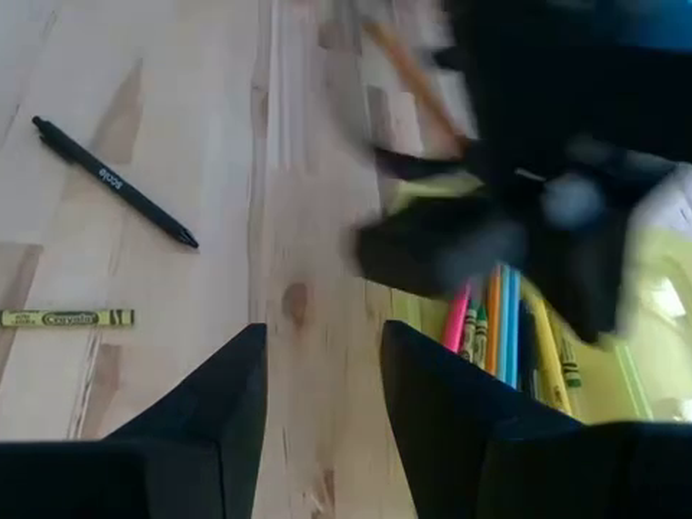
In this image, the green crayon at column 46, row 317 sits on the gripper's left.
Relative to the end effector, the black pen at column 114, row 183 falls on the left.
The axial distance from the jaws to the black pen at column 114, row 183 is 21 centimetres.
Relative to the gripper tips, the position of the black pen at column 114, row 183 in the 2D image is higher.
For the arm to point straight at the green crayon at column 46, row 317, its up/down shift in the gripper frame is 6 centimetres down.
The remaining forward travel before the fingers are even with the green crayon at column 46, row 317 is 13 centimetres.
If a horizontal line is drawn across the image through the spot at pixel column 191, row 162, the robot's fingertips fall below it.
